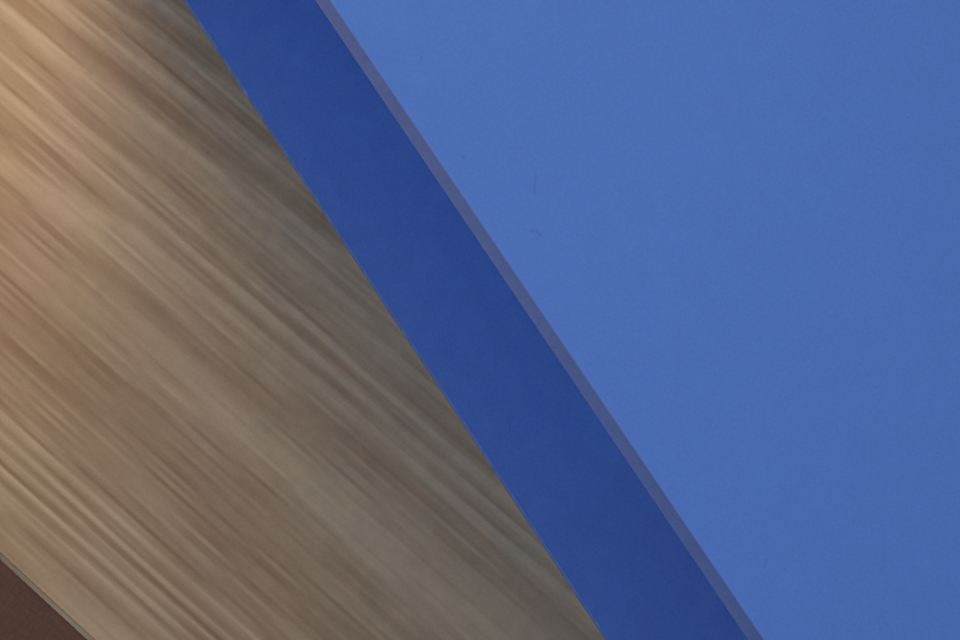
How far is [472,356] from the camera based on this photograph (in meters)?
0.55

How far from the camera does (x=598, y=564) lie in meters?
0.53

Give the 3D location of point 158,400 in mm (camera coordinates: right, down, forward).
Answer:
(-102, 26, 559)

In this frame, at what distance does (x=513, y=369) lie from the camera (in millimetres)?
546

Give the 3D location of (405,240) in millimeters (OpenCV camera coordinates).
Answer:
(-24, -25, 555)

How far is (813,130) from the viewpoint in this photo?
0.28 m

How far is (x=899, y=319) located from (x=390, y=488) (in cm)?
29.6

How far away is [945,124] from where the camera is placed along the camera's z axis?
0.933 ft

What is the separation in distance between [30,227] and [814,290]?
35.4 centimetres

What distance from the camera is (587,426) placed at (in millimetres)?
543

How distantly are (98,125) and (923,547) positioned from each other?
377mm

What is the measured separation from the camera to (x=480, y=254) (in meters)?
0.55

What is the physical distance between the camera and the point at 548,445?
1.776ft

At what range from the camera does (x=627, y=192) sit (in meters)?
0.28

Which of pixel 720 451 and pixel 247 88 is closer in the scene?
pixel 720 451

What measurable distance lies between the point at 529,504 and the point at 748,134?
0.884 feet

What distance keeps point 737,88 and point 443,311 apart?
27.2 centimetres

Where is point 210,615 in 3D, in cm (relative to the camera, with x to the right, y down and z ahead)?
(-8.4, 9.2, 54.5)

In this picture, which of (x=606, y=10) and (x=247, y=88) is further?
(x=247, y=88)

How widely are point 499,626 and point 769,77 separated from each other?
0.964ft

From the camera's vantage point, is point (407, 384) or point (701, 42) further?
point (407, 384)
